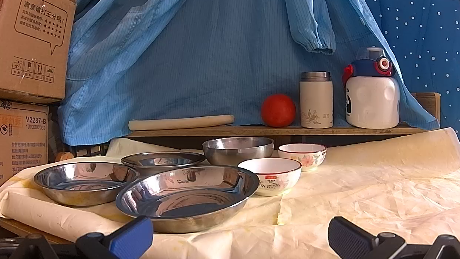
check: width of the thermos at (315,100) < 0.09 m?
Yes
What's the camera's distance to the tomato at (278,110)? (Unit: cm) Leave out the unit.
52.6
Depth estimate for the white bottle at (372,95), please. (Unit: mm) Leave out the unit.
452
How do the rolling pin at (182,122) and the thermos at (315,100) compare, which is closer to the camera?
thermos
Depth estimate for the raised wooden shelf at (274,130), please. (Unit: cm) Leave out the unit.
52.8
